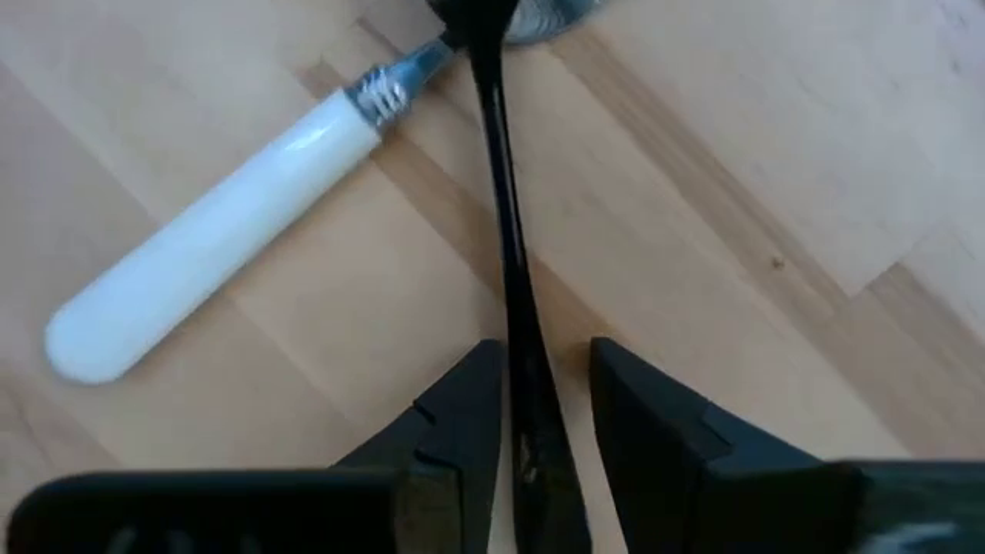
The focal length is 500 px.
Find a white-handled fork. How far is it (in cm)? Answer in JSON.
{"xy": [217, 248], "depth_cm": 9.9}
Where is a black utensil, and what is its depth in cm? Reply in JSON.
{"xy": [500, 185], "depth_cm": 9.8}
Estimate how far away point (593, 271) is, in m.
0.106
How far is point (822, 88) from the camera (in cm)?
10.1
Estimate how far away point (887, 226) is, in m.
0.104
